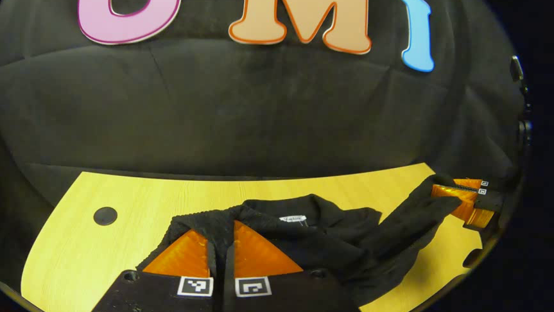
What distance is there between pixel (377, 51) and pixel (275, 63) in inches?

10.7 inches

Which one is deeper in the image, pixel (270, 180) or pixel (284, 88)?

pixel (270, 180)

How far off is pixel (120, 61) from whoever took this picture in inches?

10.2 inches

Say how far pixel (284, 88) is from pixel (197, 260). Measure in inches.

15.3 inches

